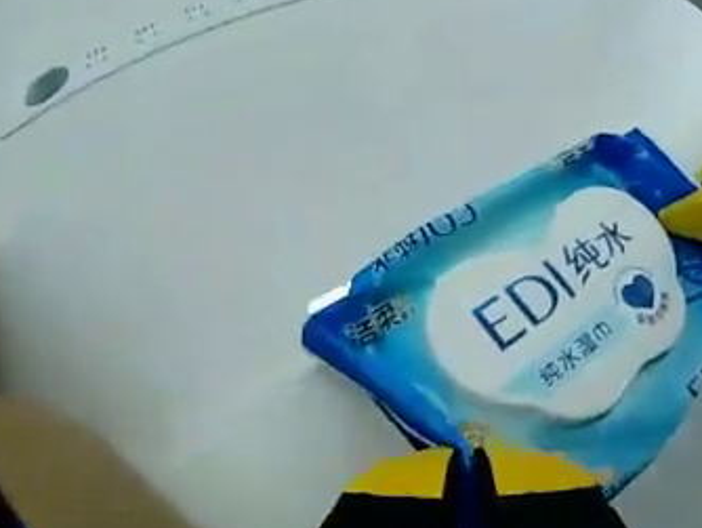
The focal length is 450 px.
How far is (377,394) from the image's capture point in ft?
0.403

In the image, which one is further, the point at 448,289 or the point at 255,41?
the point at 255,41

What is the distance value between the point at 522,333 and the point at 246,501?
4.58 inches

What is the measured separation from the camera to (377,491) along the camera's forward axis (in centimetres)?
9.2

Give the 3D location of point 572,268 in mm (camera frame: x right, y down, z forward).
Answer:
(78, 2, 143)

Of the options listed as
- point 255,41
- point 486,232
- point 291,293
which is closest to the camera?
point 486,232

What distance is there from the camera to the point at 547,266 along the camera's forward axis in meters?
0.144

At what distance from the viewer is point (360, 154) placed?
21.9 centimetres

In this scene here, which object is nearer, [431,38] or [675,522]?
[675,522]

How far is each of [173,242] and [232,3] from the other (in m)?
0.210

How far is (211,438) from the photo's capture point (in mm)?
156

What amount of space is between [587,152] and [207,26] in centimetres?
26.7

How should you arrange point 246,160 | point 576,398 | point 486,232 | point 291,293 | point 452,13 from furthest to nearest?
point 452,13
point 246,160
point 291,293
point 486,232
point 576,398

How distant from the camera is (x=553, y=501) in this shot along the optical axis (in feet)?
0.247

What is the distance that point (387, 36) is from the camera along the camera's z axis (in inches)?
10.63

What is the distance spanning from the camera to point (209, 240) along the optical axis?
0.640 ft

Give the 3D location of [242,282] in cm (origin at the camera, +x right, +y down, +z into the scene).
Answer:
(-4.7, 0.8, 18.6)

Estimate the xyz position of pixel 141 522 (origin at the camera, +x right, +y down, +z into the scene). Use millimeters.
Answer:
(-89, 97, 138)

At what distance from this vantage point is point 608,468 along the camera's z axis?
0.370 feet

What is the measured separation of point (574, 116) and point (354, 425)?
22.0cm

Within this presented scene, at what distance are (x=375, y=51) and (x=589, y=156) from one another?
0.160 metres

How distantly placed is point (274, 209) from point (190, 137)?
0.071 metres

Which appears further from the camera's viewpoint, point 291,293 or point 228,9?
point 228,9
